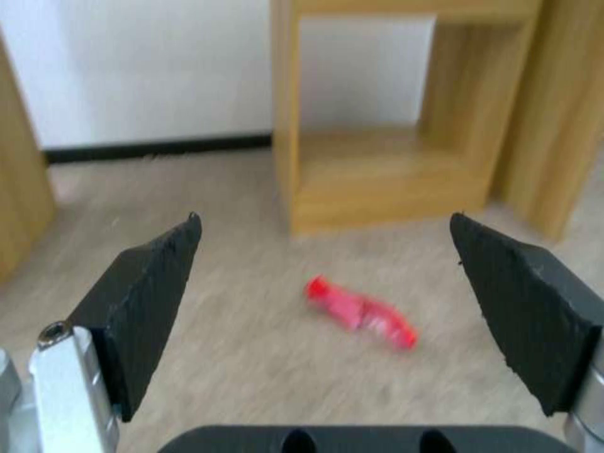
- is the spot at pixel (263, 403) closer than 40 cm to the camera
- no
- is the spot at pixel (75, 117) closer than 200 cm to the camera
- yes
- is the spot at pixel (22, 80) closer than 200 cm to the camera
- yes
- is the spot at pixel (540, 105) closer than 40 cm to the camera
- no
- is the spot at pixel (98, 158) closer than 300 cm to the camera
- yes
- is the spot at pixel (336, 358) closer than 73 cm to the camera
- yes
